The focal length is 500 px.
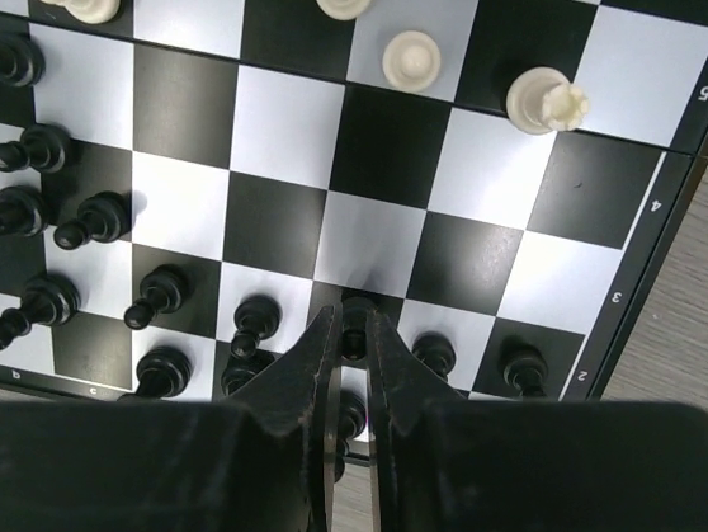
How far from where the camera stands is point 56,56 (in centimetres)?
14.7

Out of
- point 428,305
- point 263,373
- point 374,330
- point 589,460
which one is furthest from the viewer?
point 428,305

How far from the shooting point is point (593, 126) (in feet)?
0.460

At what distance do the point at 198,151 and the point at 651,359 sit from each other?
17.9cm

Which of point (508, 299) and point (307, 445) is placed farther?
point (508, 299)

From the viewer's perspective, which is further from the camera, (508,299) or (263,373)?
(508,299)

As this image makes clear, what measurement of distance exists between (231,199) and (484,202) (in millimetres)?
79

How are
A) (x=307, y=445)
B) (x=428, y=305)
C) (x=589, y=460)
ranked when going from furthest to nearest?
(x=428, y=305), (x=307, y=445), (x=589, y=460)

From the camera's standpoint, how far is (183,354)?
184 millimetres

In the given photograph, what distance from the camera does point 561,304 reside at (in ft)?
0.532

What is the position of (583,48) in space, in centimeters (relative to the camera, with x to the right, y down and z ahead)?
(6.2, -5.9, 13.3)

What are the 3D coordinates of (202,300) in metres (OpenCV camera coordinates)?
(-0.053, 0.012, 0.175)

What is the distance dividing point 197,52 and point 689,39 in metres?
0.136

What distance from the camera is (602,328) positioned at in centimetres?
16.4

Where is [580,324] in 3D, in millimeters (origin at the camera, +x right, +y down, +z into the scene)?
(76, 20, 164)

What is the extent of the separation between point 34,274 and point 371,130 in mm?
130

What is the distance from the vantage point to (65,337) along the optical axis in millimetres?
187

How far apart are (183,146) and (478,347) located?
117mm

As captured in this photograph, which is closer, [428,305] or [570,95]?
[570,95]

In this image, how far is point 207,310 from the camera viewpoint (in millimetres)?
176

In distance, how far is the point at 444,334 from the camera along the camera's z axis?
0.171m

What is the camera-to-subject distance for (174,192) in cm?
16.0

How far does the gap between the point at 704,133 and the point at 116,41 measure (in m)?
0.171
